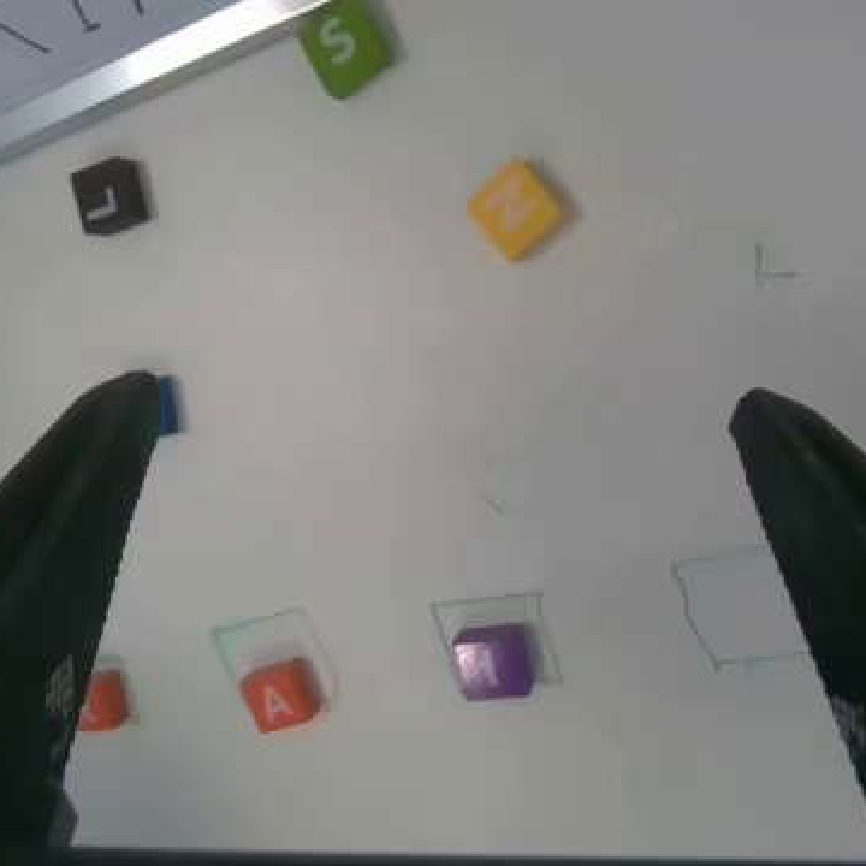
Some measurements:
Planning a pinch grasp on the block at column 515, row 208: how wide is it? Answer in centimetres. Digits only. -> 2.9
